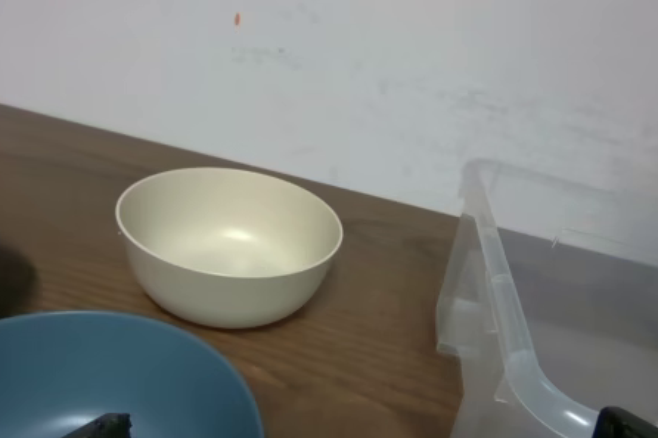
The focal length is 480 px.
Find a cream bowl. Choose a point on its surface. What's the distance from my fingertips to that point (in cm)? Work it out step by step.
Where the fingertips would meet: at (349, 436), depth ≈ 9.5 cm
Cream bowl: at (233, 236), depth ≈ 44.7 cm
Forward = object depth − fingertip depth = 44.7 − 9.5 = 35.2 cm
Right of the fingertips ≈ -11.1 cm
Down from the fingertips ≈ -6.2 cm
Distance = √(forward² + right² + down²) = √(35.2² + (-11.1)² + (-6.2)²) = 37.4 cm
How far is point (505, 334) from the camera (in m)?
0.195
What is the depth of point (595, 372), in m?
0.402
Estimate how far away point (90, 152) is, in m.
0.556
